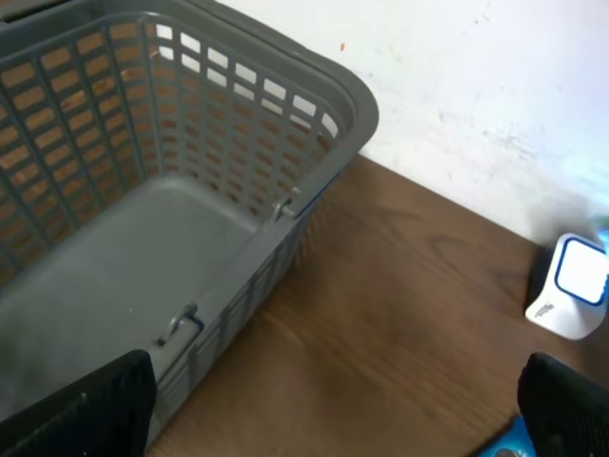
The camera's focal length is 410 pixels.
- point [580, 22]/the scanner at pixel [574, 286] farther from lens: The scanner at pixel [574, 286].
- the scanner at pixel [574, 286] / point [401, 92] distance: 36.4 cm.
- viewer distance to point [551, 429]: 7.9 cm.
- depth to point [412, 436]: 45.8 cm.
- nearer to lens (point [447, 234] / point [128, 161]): Point [128, 161].
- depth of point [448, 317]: 55.2 cm.
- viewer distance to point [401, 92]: 59.9 cm.
